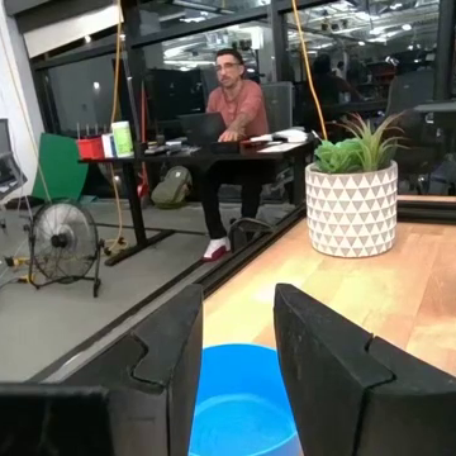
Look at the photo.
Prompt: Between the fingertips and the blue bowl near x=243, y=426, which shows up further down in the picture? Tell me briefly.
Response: The blue bowl near x=243, y=426 is further down in the picture.

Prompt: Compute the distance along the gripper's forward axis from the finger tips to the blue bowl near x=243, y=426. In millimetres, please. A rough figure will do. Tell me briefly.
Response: About 159 millimetres, forward only.

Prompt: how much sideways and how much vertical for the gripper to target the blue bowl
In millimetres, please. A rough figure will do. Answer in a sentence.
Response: It needs 22 millimetres to the right and 203 millimetres down.

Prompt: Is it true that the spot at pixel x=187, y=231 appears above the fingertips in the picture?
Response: Yes.

